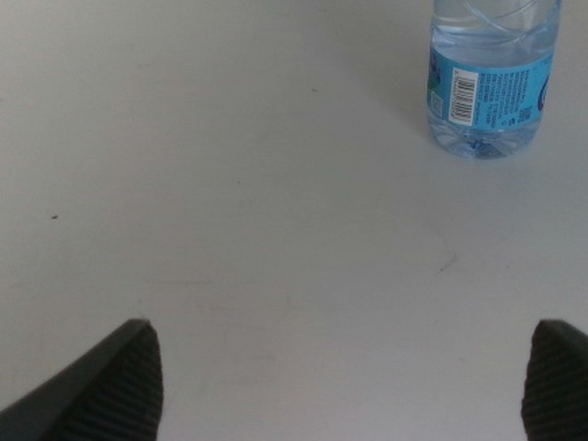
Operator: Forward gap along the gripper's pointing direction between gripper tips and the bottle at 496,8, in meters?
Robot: 0.213 meters
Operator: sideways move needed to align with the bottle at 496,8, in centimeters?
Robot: 8.3 centimeters to the right
